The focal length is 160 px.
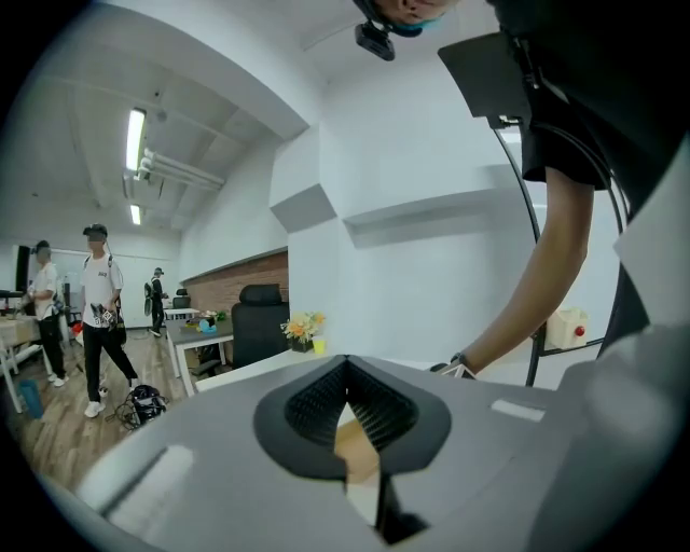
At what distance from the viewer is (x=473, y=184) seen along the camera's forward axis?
55.8 centimetres

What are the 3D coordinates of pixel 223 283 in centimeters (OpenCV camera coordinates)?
(-167.1, 7.8, 196.4)

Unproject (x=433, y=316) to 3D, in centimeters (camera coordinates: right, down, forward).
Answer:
(46.5, 20.3, 77.3)

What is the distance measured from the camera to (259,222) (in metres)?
1.351

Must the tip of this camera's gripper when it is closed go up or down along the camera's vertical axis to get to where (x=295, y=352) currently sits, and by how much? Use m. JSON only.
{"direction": "down", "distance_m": 0.350}

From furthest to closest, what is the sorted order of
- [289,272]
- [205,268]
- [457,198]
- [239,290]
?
[205,268]
[239,290]
[289,272]
[457,198]

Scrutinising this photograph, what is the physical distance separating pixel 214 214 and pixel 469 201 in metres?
3.048

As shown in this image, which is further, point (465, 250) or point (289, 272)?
point (289, 272)

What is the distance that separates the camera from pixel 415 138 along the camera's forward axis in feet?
2.213

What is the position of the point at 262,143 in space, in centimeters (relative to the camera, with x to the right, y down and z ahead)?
(-97.5, -159.6, 150.2)

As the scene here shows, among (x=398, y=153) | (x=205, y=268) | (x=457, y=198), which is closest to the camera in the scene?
(x=457, y=198)

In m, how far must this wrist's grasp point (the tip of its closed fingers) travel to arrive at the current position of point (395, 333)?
0.851

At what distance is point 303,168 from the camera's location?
2.623 feet

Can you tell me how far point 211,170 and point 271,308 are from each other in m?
2.685

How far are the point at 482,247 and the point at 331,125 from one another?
1.199 meters

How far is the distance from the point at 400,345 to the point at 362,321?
260 mm

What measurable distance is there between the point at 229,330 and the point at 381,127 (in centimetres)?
195.3

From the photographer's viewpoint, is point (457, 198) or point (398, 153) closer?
point (457, 198)

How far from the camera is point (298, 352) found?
0.816 m

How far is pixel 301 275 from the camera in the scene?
975mm

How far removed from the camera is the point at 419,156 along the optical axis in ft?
2.198

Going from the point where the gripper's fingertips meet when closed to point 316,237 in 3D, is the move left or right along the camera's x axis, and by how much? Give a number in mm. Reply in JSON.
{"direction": "left", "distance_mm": 170}

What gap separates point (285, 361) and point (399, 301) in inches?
26.00

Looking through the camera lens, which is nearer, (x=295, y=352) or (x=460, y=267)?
(x=460, y=267)

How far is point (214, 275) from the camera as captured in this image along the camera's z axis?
7.076 ft

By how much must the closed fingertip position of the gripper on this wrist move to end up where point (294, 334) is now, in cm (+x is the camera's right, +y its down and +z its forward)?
(-22.5, 19.9, 56.8)

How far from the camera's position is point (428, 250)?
0.798m
